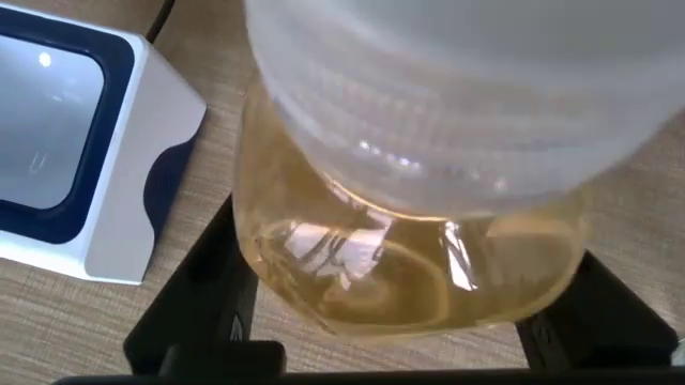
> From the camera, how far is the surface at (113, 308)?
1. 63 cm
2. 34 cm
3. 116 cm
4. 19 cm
4. 19 cm
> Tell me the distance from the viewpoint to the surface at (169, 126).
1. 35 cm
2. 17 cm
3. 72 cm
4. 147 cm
2. 17 cm
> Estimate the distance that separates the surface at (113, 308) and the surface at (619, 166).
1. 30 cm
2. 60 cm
1. 30 cm
